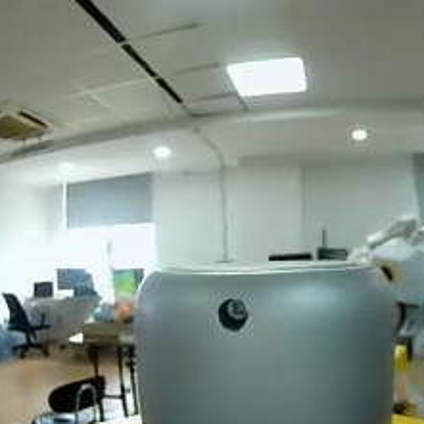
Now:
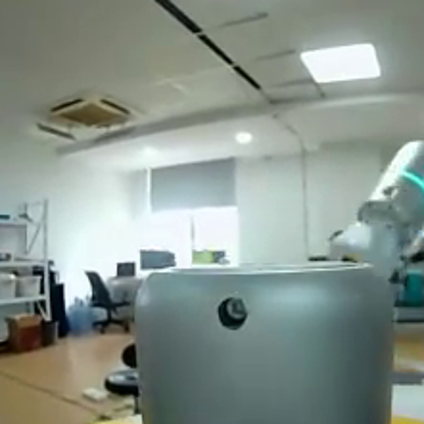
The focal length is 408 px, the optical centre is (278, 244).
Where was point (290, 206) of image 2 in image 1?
[209, 222]
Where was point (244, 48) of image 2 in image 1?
[168, 60]
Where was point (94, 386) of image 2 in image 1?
[20, 421]
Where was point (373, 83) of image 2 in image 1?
[298, 97]
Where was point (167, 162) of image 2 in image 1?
[84, 177]
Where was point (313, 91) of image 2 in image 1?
[236, 104]
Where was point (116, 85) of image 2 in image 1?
[34, 96]
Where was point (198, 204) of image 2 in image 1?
[115, 220]
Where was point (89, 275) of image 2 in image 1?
[6, 297]
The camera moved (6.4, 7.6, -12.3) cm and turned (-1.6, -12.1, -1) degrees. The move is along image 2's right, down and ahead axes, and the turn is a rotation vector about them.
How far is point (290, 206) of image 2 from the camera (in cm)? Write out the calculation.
Match in image 1: (209, 222)
Lens distortion: small
With the camera's turn undone = (209, 222) rotated by (1.6, 12.1, 1) degrees = (296, 210)
Parallax in x = 296 - 290 = 6 px, too small to triangulate
Estimated depth ≈ 525.6 cm
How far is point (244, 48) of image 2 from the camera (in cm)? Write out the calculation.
Match in image 1: (168, 60)
Lens distortion: too large to triangulate
Estimated depth ≈ 294.5 cm
